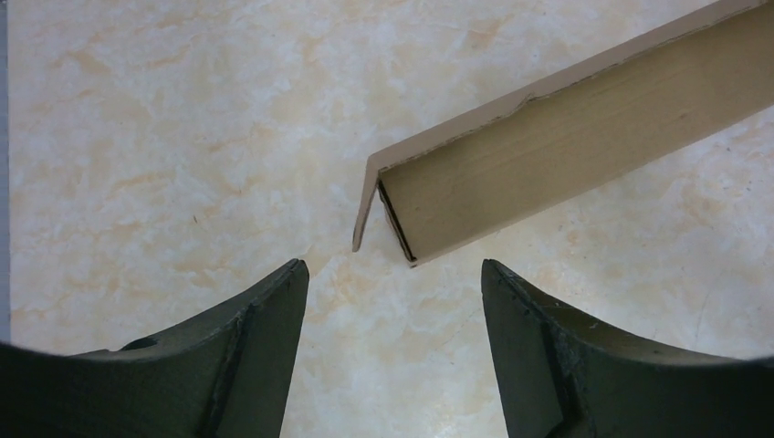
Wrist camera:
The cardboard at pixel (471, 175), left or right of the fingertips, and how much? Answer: Measured sideways from the fingers, the position of the cardboard is 1.7 inches right.
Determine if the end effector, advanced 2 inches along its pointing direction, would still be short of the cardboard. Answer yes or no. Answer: Yes.
